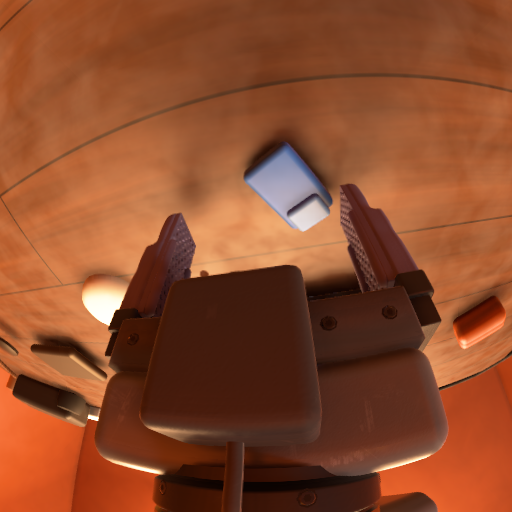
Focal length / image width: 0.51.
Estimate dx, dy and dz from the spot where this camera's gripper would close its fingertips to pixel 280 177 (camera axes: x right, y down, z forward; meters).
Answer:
(0.010, -0.021, -0.011)

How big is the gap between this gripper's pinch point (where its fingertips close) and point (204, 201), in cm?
4.3

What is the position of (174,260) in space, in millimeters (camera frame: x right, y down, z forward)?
(-43, 2, 134)

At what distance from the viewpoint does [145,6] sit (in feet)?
0.275

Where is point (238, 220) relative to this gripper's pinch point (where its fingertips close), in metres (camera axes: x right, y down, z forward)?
(-0.016, -0.001, 0.024)

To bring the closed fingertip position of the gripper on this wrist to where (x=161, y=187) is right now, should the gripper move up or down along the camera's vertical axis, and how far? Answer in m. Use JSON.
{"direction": "up", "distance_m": 0.022}

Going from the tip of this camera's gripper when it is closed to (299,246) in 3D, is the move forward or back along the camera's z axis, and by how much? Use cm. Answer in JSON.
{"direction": "forward", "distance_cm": 4.0}

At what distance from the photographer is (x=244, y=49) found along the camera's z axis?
0.106 m

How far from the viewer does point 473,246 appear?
0.195m

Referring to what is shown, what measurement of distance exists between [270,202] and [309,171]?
0.100ft

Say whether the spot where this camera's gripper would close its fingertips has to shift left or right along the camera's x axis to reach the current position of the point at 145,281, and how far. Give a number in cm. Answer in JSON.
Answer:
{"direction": "left", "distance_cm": 5.4}

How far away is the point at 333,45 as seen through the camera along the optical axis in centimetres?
10.3

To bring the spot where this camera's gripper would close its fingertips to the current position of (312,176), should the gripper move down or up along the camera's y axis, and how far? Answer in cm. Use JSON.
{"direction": "up", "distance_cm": 2.3}

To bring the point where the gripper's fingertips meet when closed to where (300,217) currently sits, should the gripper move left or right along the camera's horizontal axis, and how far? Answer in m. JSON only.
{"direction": "right", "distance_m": 0.023}

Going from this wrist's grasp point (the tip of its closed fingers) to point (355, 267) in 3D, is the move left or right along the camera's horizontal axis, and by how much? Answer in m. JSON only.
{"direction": "right", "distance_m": 0.046}

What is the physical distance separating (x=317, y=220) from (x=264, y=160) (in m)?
0.050

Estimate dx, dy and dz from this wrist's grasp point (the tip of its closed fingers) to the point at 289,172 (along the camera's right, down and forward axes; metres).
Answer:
(0.015, -0.024, -0.014)

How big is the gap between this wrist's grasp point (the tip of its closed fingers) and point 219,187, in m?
0.035

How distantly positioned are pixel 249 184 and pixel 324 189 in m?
0.046

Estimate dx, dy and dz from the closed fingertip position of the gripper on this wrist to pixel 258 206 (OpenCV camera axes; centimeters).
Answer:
(-0.2, -0.9, 1.7)
